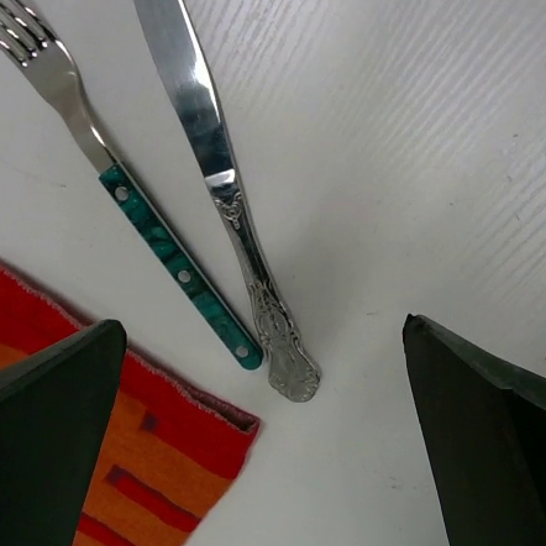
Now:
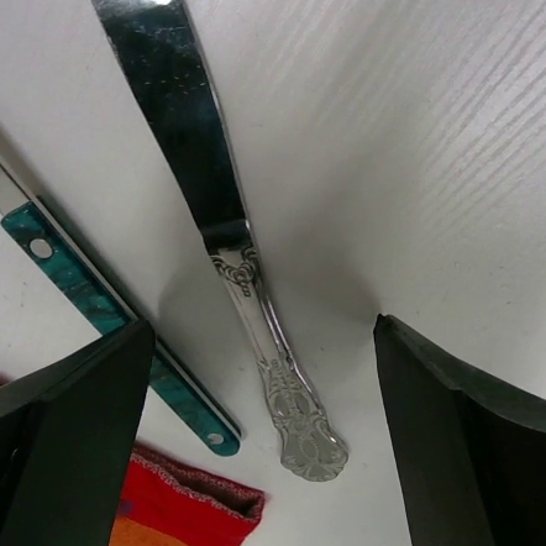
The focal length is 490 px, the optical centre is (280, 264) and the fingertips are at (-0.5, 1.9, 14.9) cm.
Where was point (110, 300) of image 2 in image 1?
[165, 231]
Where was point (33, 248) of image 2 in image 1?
[117, 194]
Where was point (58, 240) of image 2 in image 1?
[133, 189]
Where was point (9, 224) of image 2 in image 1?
[103, 177]
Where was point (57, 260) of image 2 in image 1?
[131, 201]
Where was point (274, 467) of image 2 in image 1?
[265, 385]
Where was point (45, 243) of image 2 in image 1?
[125, 190]
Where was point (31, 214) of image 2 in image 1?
[117, 171]
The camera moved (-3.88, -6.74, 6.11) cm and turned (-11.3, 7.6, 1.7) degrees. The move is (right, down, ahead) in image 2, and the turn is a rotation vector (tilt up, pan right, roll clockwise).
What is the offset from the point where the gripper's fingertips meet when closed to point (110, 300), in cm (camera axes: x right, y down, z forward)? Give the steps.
In image 1: (165, 231)
Lens distortion: small
Corrected for the turn = (165, 231) rotated by (11.3, -7.6, -1.7) degrees = (86, 132)
Disparity in y = 132 - 300 = -168 px
Pixels from centre = 132 - 264 = -132 px
Depth = (focal length * move down - pixels from centre * move ahead) / disparity = (490 * (-6.74) - (-132) * 6.11) / (-168) = (-3302.6 - (-806.52)) / (-168) = -2496.08 / (-168) = 14.9 cm
Right of the camera = (x - centre x) * depth / focal length = (110 - 280) * 14.9 / 490 = -5.2 cm
Down from the camera = (y - centre y) * depth / focal length = (300 - 264) * 14.9 / 490 = 1.1 cm
Offset = (right, down, depth) - fingertips = (-5.2, 1.1, 14.9) - (-0.5, 1.9, 14.9) = (-4.7, -0.8, 0.0) cm
If I closed now, would that point be between the fingertips? maybe
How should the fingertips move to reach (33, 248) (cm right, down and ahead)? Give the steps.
In image 1: (117, 194)
Lens distortion: small
Corrected for the turn = (117, 194) rotated by (11.3, -7.6, -1.7) degrees = (26, 90)
Disparity in y = 90 - 248 = -158 px
Pixels from centre = 90 - 264 = -174 px
Depth = (focal length * move down - pixels from centre * move ahead) / disparity = (490 * (-6.74) - (-174) * 6.11) / (-158) = (-3302.6 - (-1063.14)) / (-158) = -2239.46 / (-158) = 14.2 cm
Right of the camera = (x - centre x) * depth / focal length = (33 - 280) * 14.2 / 490 = -7.2 cm
Down from the camera = (y - centre y) * depth / focal length = (248 - 264) * 14.2 / 490 = -0.5 cm
Offset = (right, down, depth) - fingertips = (-7.2, -0.5, 14.2) - (-0.5, 1.9, 14.9) = (-6.7, -2.4, -0.7) cm
If I closed now, would that point be between the fingertips? no
